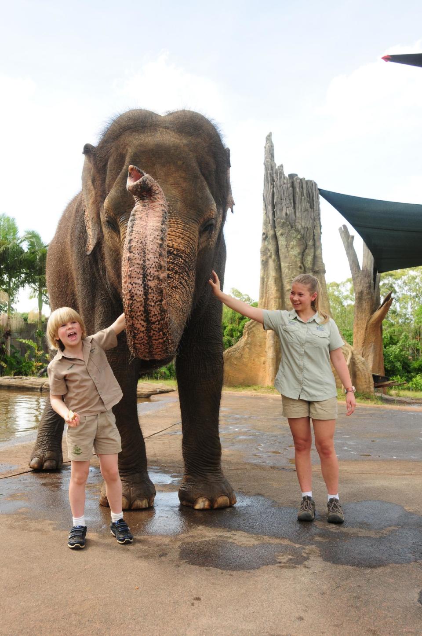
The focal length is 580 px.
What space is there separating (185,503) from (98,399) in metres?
1.04

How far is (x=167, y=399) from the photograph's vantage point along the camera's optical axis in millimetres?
12125

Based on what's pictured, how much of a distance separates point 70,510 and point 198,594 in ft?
4.79

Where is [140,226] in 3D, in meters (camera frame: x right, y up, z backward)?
(-0.33, 0.42, -2.69)

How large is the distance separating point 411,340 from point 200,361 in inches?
1149

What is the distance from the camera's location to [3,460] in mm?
5219

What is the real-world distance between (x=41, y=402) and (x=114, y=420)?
869cm

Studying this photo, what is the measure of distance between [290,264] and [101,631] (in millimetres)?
15057

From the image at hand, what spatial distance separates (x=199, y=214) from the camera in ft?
10.8

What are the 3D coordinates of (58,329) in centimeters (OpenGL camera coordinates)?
(-83, -6, -318)

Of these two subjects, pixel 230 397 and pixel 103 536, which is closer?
pixel 103 536

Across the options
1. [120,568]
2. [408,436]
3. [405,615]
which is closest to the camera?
[405,615]

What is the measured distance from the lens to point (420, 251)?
1028 centimetres

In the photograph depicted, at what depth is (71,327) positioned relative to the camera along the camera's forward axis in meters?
3.17

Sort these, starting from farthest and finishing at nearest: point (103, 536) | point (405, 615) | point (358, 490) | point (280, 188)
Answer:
point (280, 188) → point (358, 490) → point (103, 536) → point (405, 615)

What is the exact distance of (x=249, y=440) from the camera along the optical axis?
21.2 feet

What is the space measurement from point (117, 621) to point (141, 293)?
131cm

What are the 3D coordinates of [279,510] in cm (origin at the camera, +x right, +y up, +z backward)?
(42, -118, -356)

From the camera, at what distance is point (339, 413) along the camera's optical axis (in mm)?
9734

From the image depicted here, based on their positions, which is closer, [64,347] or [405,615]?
[405,615]

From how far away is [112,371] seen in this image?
3.47m

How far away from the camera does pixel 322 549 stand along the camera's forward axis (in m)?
2.84

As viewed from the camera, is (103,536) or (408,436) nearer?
(103,536)
